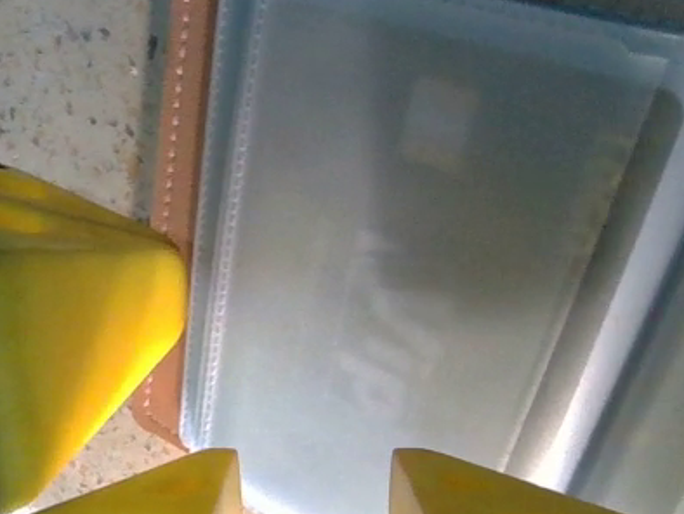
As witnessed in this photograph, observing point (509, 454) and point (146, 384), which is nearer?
point (509, 454)

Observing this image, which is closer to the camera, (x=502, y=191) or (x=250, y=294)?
(x=502, y=191)

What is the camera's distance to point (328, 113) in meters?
0.092

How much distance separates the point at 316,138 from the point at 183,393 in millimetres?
64

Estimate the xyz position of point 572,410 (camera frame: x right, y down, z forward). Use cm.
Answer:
(2.9, 2.0, 9.0)

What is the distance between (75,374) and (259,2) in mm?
55

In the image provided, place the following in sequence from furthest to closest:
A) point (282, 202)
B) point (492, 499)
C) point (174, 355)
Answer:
point (174, 355), point (282, 202), point (492, 499)

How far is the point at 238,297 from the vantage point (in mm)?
111

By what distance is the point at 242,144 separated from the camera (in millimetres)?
100

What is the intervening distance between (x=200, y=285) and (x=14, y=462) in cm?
4.5

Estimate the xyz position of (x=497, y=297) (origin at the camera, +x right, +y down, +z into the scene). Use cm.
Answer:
(2.0, 0.5, 8.9)

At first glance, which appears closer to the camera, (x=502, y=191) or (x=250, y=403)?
(x=502, y=191)

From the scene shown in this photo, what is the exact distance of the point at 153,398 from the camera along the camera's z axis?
0.465ft

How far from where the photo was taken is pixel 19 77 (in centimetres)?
14.1

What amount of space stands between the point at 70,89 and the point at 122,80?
15 mm

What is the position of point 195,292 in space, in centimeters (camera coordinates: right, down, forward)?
(-2.6, 0.6, 12.0)

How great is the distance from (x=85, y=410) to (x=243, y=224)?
3.6cm

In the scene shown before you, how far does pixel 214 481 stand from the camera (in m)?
0.079

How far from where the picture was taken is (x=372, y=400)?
0.104m

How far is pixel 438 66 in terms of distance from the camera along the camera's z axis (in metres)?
0.083

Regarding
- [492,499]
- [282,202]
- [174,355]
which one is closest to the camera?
[492,499]

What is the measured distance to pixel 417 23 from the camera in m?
0.082

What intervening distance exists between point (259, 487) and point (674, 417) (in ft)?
0.233
